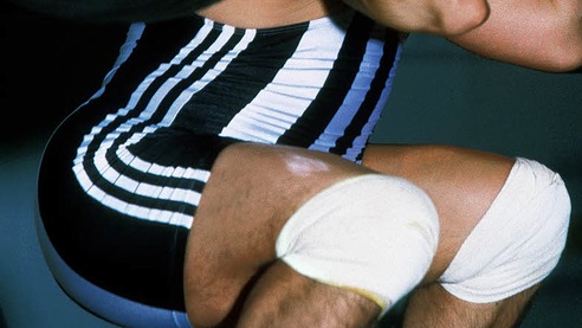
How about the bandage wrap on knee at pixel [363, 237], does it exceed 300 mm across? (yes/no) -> no
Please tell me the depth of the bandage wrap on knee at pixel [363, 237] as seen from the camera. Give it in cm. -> about 127.6 cm
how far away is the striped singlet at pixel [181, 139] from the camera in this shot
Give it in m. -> about 1.383 m
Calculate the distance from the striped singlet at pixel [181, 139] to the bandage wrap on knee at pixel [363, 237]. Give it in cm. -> about 23.6 cm
